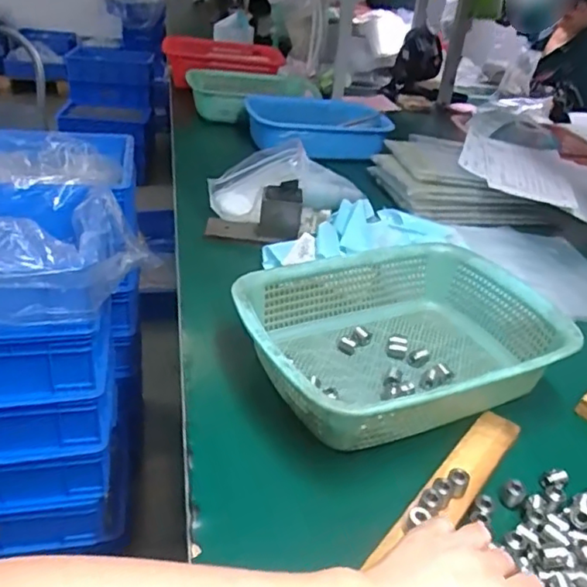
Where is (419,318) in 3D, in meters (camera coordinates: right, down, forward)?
(0.143, 0.029, 0.676)

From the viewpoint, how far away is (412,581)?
12.87 inches

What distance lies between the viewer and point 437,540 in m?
0.35

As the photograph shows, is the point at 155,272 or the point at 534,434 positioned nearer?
the point at 534,434

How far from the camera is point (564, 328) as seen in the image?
1.833ft

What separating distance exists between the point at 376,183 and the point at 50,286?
597mm

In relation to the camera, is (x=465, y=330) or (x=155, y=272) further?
(x=155, y=272)

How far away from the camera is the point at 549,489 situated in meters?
0.48

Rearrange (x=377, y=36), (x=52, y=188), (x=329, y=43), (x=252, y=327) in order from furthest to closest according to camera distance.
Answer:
(x=377, y=36), (x=329, y=43), (x=52, y=188), (x=252, y=327)

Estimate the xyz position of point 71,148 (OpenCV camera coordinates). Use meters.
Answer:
(-0.427, -0.279, 1.143)

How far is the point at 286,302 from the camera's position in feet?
2.05

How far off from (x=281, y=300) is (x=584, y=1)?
1659mm

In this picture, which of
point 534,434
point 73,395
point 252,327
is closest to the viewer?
point 252,327

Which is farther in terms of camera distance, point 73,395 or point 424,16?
point 424,16

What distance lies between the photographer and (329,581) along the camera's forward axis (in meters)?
0.32

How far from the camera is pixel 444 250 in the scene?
0.67 meters

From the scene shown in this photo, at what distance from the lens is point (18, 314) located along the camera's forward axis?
0.74 metres

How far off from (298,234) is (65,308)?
315 millimetres

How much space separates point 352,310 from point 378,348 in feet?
0.19

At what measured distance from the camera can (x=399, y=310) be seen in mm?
683

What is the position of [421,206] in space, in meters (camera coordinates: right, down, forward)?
(0.202, -0.137, 0.936)

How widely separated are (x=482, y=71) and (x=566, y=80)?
25.3cm

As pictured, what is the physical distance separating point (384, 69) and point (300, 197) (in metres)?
1.08
